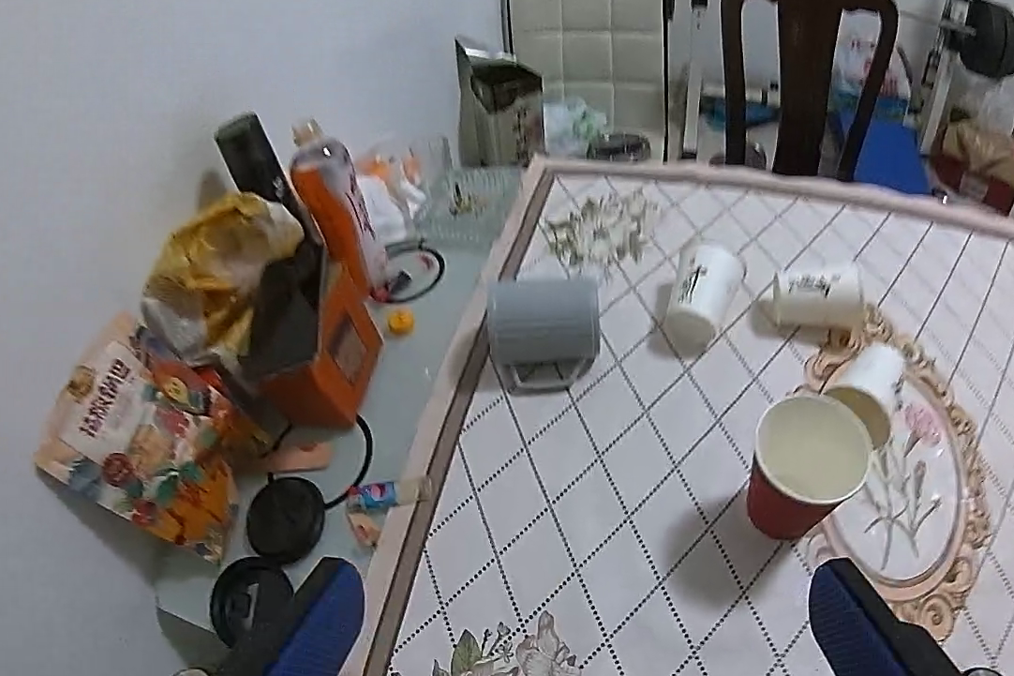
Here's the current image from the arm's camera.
How far is the grey ribbed mug at <539, 322> to the bottle at <325, 183>? I need it in m. Leave out the unit. 0.277
0.18 meters of clearance, enough for the grey ribbed mug? Write 1 for yes and 0 for no. 1
What distance is the bottle at <325, 183> from the camera at? I need it in m. Leave out the unit. 0.531
